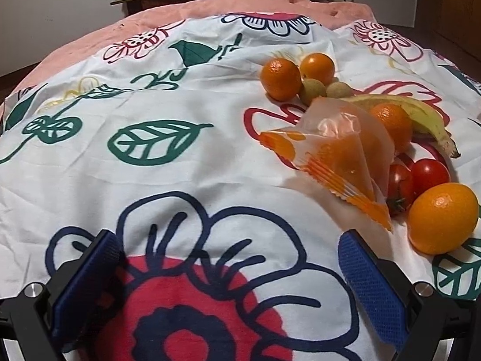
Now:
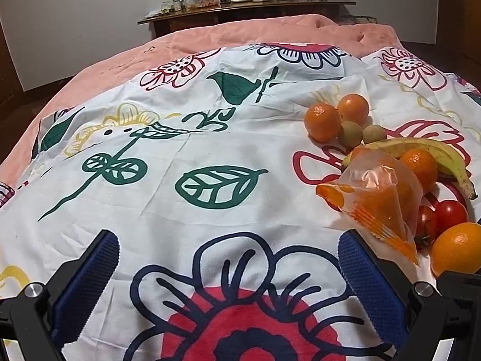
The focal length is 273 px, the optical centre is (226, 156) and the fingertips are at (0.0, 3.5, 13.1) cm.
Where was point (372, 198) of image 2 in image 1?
[328, 147]
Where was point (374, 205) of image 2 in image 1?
[332, 156]
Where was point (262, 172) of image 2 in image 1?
[205, 126]
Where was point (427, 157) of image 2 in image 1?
[399, 112]
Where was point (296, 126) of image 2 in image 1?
[252, 85]
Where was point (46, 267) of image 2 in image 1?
out of view
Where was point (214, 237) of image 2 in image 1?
[142, 197]
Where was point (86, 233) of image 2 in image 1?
[12, 194]
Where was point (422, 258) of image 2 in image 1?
[397, 226]
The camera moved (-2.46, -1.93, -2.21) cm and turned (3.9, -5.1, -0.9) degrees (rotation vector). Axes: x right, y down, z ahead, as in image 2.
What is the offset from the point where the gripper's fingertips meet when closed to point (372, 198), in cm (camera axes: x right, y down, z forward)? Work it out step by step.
Match in image 1: (328, 147)
Lens distortion: too large to triangulate
Depth ~ 14.4 cm
Right of the camera ~ 8.7 cm
Down from the camera ~ 2.5 cm
From the fingertips = (right, down, depth) - fingertips = (8.7, 2.5, 14.4) - (0.0, 3.5, 13.1) = (8.7, -1.0, 1.3) cm
Between the fingers? no
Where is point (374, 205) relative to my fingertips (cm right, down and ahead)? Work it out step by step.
Match in image 1: (332, 156)
Lens distortion: too large to triangulate
Depth ~ 14.2 cm
Right of the camera ~ 8.8 cm
Down from the camera ~ 2.9 cm
From the fingertips = (right, down, depth) - fingertips = (8.8, 2.9, 14.2) - (0.0, 3.5, 13.1) = (8.8, -0.6, 1.1) cm
Between the fingers? no
